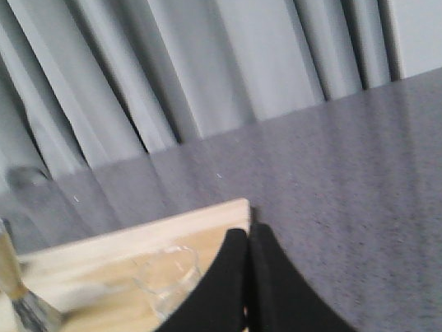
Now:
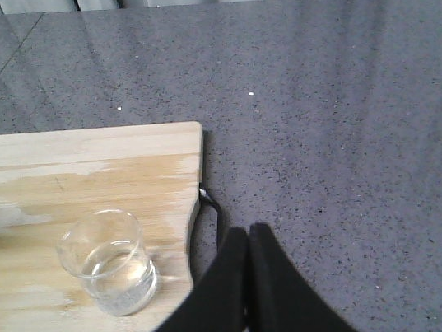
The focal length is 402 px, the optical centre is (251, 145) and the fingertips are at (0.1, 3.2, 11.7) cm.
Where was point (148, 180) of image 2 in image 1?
[207, 245]
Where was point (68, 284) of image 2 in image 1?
[144, 329]
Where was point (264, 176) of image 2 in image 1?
[308, 228]
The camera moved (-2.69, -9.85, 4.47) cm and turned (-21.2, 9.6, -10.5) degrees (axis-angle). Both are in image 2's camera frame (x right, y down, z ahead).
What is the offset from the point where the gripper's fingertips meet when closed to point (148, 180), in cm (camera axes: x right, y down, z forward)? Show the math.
Same point in image 1: (207, 245)
Lens distortion: small
Corrected for the turn = (207, 245) rotated by (21.2, -9.6, 10.5) degrees = (134, 79)
Disparity in y = 79 - 180 = -101 px
Pixels from centre = 79 - 145 = -66 px
Depth = (focal length * move down - pixels from centre * move ahead) / disparity = (402 * (-9.85) - (-66) * 4.47) / (-101) = (-3959.7 - (-295.02)) / (-101) = -3664.68 / (-101) = 36.3 cm
Right of the camera = (x - centre x) * depth / focal length = (148 - 251) * 36.3 / 402 = -9.3 cm
Down from the camera = (y - centre y) * depth / focal length = (180 - 145) * 36.3 / 402 = 3.2 cm
Offset = (right, down, depth) - fingertips = (-9.3, 3.2, 36.3) - (0.1, 3.2, 11.7) = (-9.4, 0.0, 24.6) cm
Between the fingers? no
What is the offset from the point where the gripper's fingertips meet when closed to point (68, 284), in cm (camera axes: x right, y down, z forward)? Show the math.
Same point in image 1: (144, 329)
Lens distortion: small
Corrected for the turn = (144, 329) rotated by (21.2, -9.6, 10.5) degrees = (62, 148)
Disparity in y = 148 - 284 = -136 px
Pixels from centre = 148 - 145 = 3 px
Depth = (focal length * move down - pixels from centre * move ahead) / disparity = (402 * (-9.85) - 3 * 4.47) / (-136) = (-3959.7 - 13.41) / (-136) = -3973.11 / (-136) = 29.2 cm
Right of the camera ≈ -13.1 cm
Down from the camera ≈ 10.0 cm
Offset = (right, down, depth) - fingertips = (-13.1, 10.0, 29.2) - (0.1, 3.2, 11.7) = (-13.2, 6.8, 17.5) cm
Between the fingers? no
